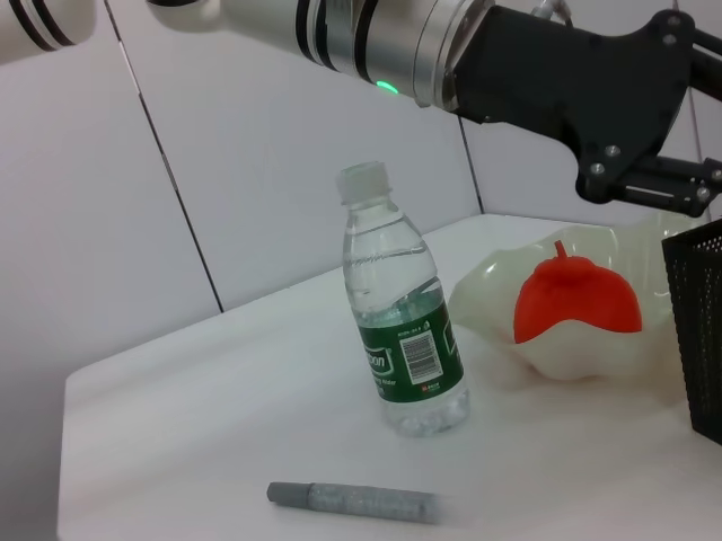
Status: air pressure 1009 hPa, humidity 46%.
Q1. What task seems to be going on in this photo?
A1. A robot arm seems to be set up to handle objects on a white table.

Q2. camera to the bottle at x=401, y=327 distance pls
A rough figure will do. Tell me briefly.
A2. Roughly 42cm from the viewpoint.

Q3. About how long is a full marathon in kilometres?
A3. About 42 kilometres

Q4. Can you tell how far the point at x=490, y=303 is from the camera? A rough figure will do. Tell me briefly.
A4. Looks like 55cm.

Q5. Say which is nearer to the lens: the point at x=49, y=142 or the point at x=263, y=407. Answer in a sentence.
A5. The nearer one is the point at x=263, y=407.

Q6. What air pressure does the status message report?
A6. 1009 hPa

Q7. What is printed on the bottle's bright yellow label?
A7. The label is green, not yellow.

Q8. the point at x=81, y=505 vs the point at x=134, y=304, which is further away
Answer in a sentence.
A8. That would be the point at x=134, y=304.

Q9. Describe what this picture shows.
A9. A clear plastic bottle with a green label stands on a white table near a grey marker-like stick, a pale object with a red shape on it, and a black mesh container, with robot arm parts above.

